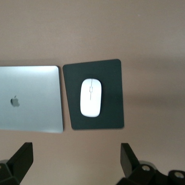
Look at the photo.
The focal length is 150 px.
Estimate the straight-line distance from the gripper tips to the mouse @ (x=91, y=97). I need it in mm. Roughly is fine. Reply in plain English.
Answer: The mouse @ (x=91, y=97) lies roughly 264 mm from the fingertips.
